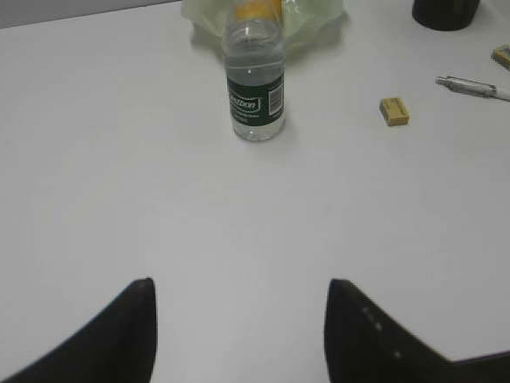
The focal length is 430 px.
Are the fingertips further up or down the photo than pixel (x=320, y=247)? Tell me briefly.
The fingertips are further down in the photo.
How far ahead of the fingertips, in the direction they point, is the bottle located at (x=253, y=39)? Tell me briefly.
Close to 30.7cm.
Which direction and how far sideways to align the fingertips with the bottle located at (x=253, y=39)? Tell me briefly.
Just about 1.6cm right.
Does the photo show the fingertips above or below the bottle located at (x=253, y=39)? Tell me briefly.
In the photo, the fingertips are below the bottle located at (x=253, y=39).
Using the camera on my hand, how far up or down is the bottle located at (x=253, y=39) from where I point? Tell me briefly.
Around 6.6cm up, I think.
